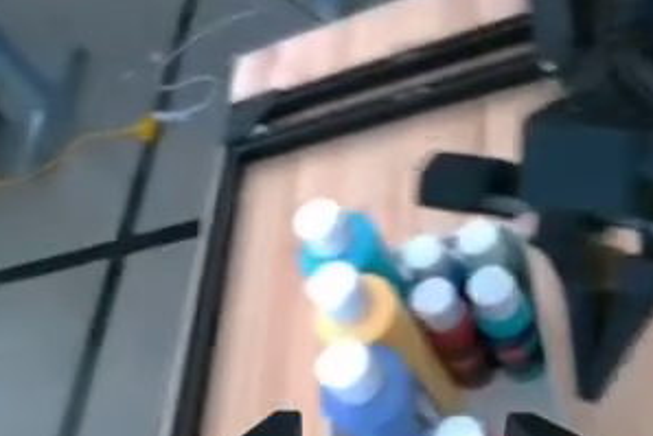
Judging by the image, how wide do you think the white cap at [345, 366] is? About 3.5 centimeters
